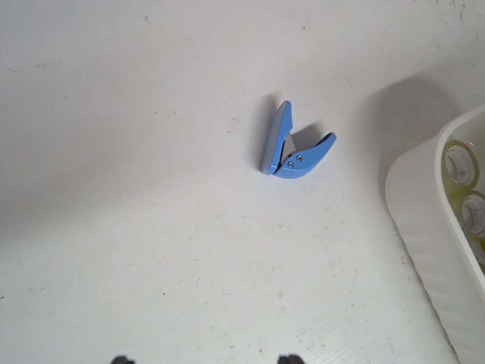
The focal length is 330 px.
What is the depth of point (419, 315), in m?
0.280
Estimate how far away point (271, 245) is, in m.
0.259
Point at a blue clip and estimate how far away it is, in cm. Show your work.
Pixel: (289, 162)
Edge pixels: (269, 132), (315, 165)
Apparent size = sqrt((315 - 269)^2 + (165 - 132)^2) = 57 px
Physical size ≈ 4.4 cm
Distance = focal length * physical size / apparent size = 330 * 4.4 / 57 = 25.5 cm
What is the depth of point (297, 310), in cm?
25.4
